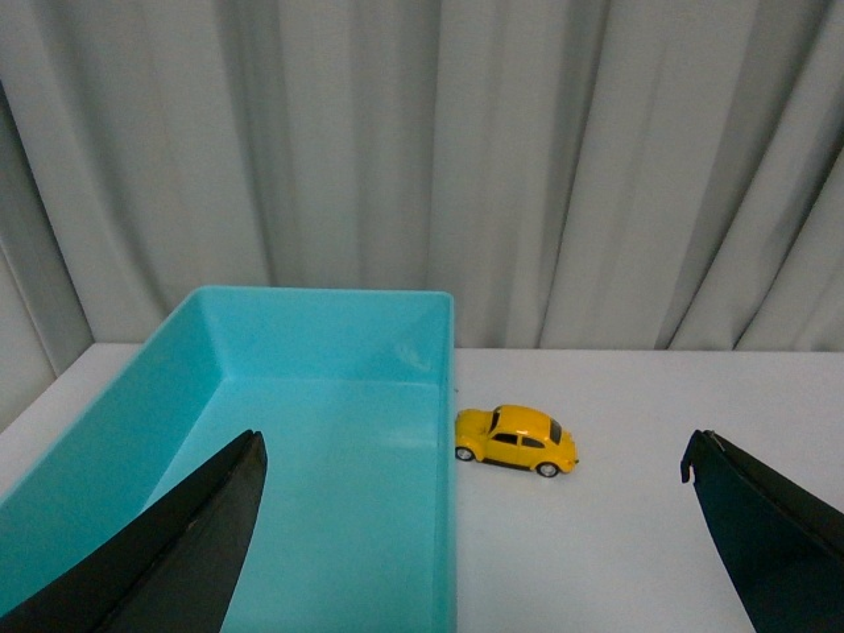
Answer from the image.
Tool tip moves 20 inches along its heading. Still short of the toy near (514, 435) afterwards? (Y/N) N
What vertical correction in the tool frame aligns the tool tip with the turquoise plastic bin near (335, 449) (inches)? Roughly 9.7 inches down.
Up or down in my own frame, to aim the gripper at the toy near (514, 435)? You'd move down.
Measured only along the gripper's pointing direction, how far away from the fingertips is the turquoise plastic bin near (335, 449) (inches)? Around 10.2 inches to go.
